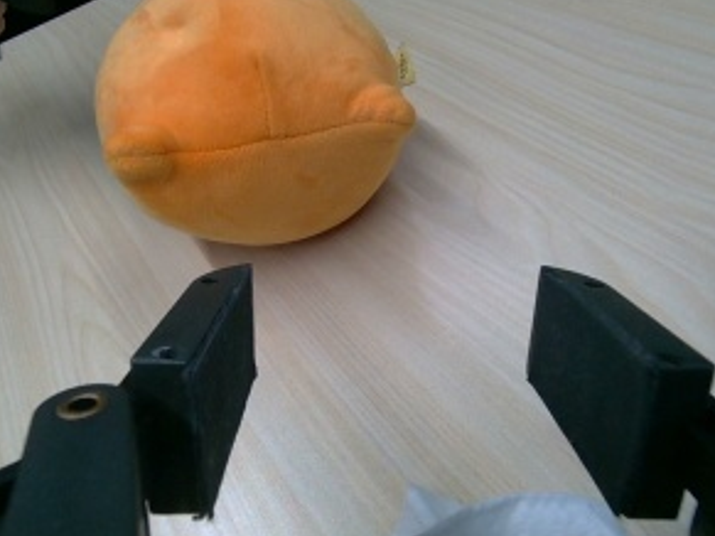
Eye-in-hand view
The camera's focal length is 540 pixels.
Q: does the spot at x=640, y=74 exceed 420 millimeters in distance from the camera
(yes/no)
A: No
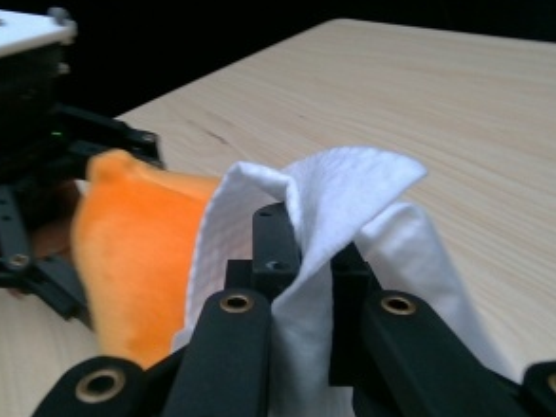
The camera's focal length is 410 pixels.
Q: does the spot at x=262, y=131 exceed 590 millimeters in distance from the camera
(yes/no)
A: No
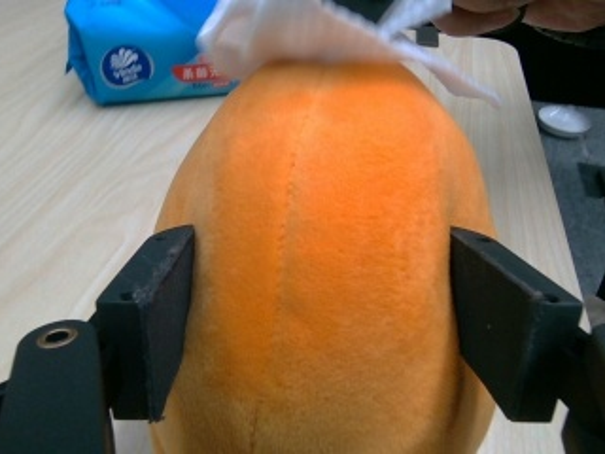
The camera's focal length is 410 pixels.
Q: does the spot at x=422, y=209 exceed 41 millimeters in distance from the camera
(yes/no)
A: Yes
